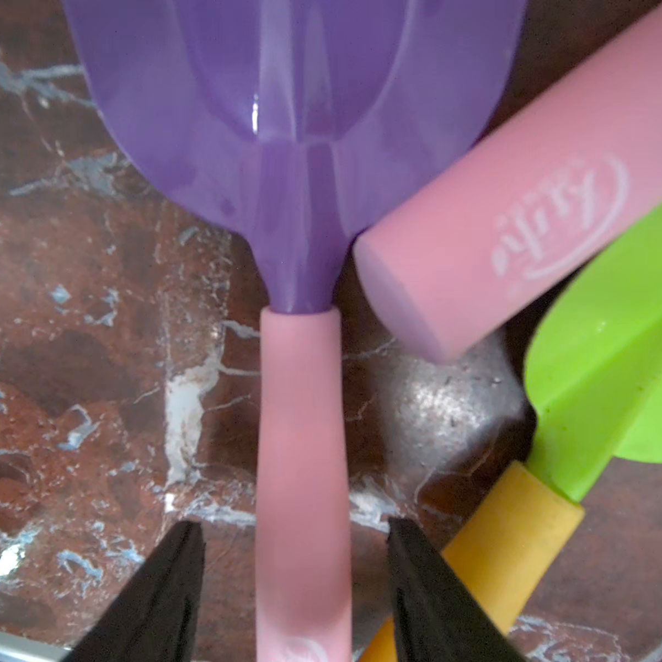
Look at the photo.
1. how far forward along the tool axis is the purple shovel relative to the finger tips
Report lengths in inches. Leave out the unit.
0.6
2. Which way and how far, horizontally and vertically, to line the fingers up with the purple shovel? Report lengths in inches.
left 0.1, up 3.6
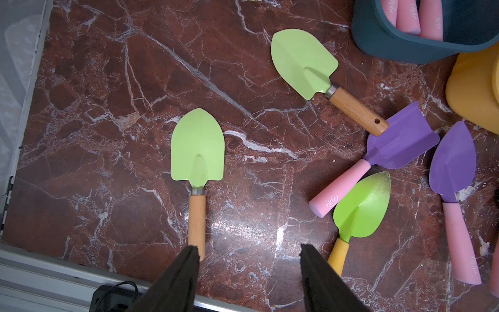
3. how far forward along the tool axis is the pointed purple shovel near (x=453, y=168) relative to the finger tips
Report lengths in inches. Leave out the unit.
6.6
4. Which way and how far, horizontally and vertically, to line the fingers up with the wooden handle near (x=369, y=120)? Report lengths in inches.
right 6.3, up 0.9
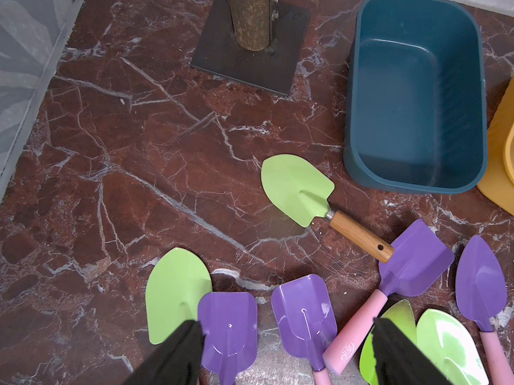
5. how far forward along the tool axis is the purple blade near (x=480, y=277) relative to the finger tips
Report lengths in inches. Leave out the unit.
6.6
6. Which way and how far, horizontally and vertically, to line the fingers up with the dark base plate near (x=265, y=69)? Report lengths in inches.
left 1.2, up 3.7
